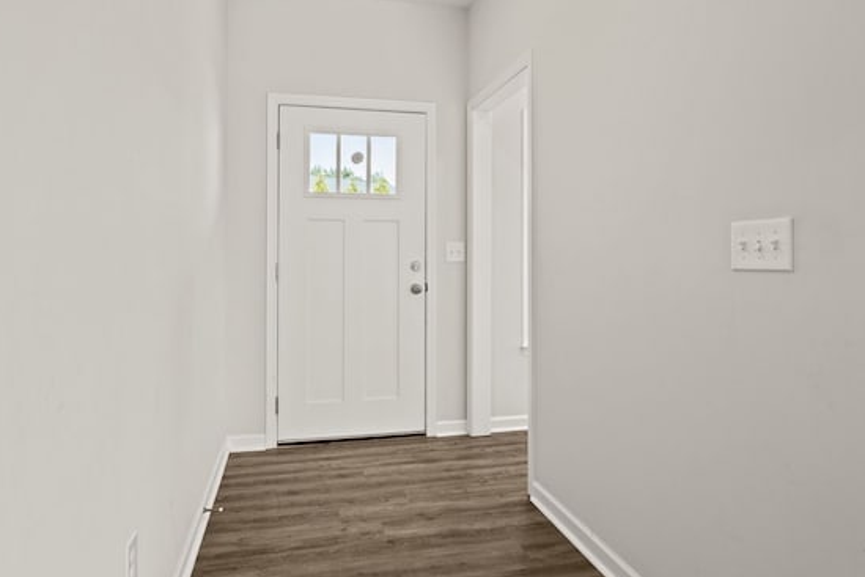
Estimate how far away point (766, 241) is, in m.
1.249
